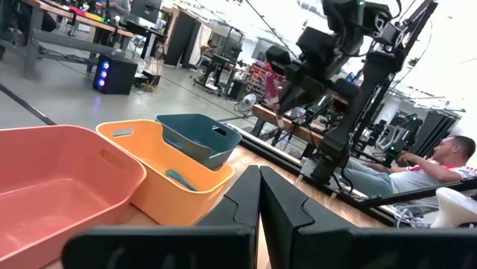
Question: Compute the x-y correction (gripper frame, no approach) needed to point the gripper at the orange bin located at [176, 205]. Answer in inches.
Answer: Left 3.7 inches, then down 5.3 inches

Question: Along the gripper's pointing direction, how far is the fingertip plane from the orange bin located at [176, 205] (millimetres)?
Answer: About 166 millimetres

